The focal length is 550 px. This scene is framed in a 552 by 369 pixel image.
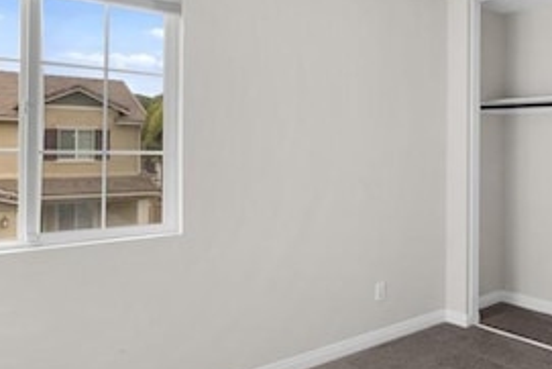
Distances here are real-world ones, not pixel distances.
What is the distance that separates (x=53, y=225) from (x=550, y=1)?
3717mm

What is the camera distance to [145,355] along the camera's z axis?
3.06 m

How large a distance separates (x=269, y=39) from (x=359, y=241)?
1.44 m

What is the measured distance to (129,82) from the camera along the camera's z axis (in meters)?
3.07

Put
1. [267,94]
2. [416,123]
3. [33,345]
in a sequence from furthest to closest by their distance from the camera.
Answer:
[416,123] → [267,94] → [33,345]

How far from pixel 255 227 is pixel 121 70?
1087mm

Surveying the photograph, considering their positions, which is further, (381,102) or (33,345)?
(381,102)

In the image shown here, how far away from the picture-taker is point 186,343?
3.16 m

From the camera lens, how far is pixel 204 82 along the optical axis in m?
3.13

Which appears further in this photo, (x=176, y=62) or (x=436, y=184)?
(x=436, y=184)

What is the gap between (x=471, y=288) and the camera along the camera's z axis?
13.2ft

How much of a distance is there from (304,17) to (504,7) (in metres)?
1.95

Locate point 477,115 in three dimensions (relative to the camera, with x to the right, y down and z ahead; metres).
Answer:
(1.54, -0.53, 3.99)

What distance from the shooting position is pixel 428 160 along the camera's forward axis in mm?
4061

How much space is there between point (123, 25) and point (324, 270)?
1.81 metres

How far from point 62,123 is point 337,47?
1.60 m

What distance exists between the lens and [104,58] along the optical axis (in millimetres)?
3002

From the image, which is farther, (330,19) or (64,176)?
(330,19)

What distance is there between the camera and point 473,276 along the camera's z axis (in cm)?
405

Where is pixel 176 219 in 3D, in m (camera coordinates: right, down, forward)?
(-0.47, 0.17, 3.16)

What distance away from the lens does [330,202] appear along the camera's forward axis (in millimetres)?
3613

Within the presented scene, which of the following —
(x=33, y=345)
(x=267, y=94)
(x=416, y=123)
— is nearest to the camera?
(x=33, y=345)

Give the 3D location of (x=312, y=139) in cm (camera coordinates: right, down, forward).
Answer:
(25, -28, 351)
